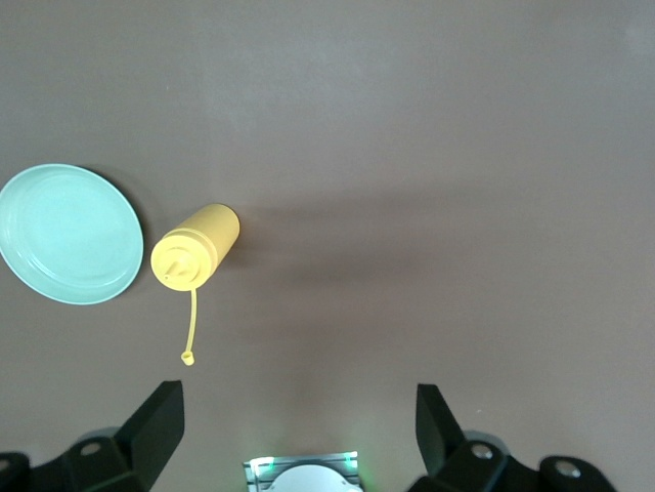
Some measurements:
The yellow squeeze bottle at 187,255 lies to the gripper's left.
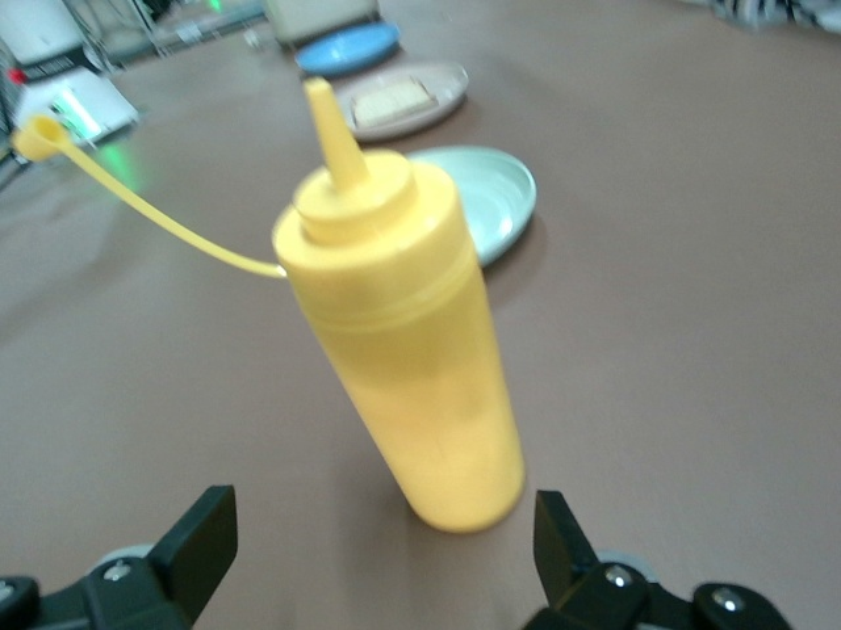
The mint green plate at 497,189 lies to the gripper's right.
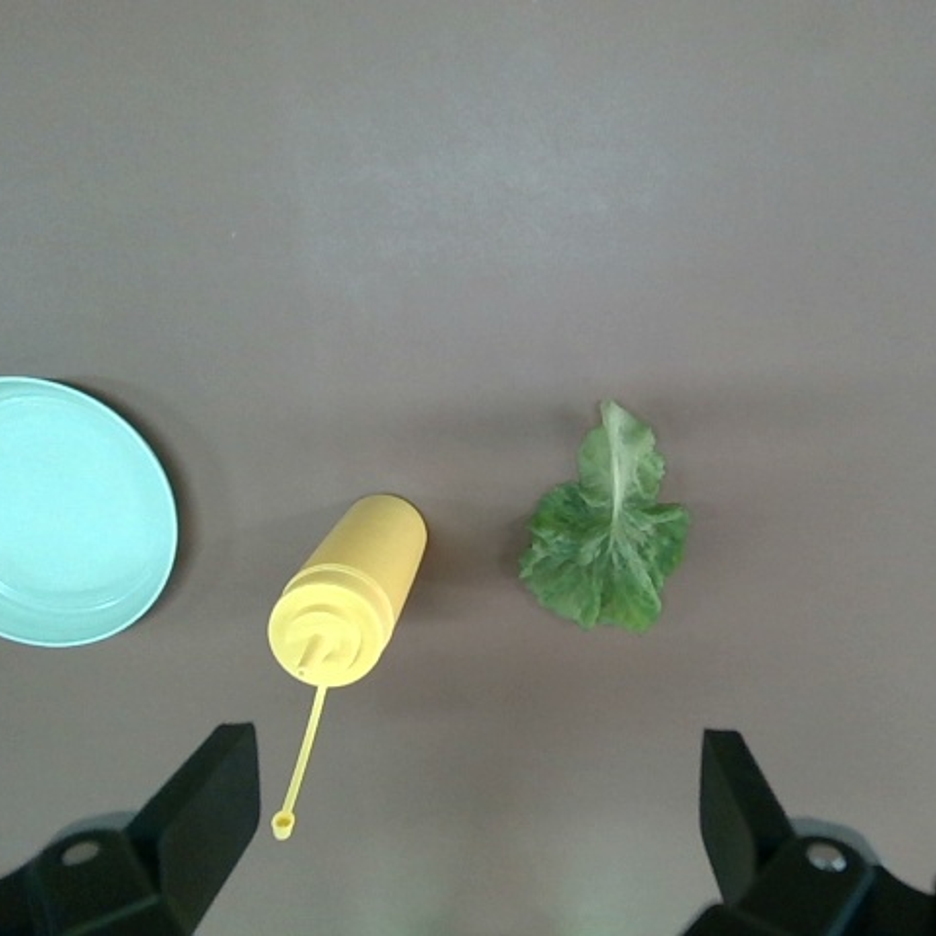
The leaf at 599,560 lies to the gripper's right.
